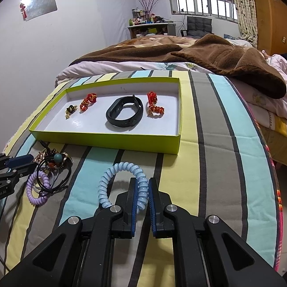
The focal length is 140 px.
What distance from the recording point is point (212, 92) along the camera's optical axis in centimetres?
24.5

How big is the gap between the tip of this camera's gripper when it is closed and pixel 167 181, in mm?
30

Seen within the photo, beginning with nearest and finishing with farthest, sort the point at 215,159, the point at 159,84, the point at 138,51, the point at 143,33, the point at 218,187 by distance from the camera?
the point at 218,187 < the point at 215,159 < the point at 159,84 < the point at 138,51 < the point at 143,33

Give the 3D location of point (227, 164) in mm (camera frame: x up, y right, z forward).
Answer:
(-25, 102, 140)

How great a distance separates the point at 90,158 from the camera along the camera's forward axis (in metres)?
0.18

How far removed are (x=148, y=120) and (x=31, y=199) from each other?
0.707 ft

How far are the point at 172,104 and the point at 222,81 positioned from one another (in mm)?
178

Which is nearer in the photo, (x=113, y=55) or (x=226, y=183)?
(x=226, y=183)

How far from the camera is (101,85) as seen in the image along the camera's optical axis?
27.1 cm

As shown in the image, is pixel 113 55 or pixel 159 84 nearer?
pixel 159 84

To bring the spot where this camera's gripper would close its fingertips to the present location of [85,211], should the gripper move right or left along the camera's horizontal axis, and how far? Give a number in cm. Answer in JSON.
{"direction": "left", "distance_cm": 6.4}

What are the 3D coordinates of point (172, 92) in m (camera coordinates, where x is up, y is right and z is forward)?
(0.099, 0.056, 0.247)

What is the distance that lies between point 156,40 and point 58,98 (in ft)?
3.47

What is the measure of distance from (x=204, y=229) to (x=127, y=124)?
0.16 m

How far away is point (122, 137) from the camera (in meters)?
0.15

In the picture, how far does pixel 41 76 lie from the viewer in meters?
0.93

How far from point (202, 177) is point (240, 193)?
0.167ft

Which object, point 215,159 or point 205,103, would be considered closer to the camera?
point 215,159

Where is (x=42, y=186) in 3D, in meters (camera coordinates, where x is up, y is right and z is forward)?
(-0.055, -0.133, 0.135)

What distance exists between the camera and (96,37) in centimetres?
133.3

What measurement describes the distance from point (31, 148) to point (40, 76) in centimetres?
125.4

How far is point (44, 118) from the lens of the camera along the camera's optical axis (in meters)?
0.24

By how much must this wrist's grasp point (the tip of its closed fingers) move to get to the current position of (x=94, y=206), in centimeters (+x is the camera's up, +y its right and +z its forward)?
(-2.8, -5.3, 0.2)

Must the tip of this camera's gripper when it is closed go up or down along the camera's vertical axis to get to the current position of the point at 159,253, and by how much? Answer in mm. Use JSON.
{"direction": "down", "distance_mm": 58}

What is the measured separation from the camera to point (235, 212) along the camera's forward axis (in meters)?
0.10

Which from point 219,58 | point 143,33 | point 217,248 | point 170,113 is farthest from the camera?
point 143,33

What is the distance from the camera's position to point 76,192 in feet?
0.47
